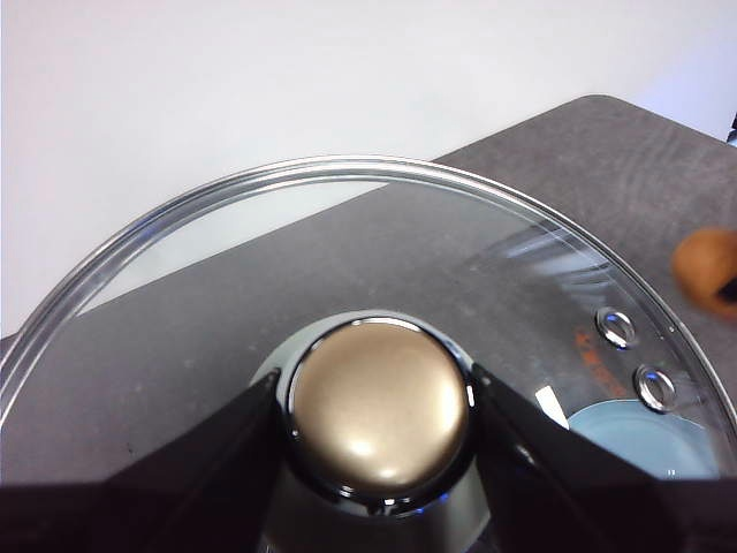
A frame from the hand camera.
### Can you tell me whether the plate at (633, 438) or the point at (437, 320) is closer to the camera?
The closer one is the plate at (633, 438).

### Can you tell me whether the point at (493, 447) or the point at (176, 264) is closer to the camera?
The closer one is the point at (493, 447).

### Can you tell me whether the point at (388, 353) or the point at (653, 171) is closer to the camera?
The closer one is the point at (388, 353).

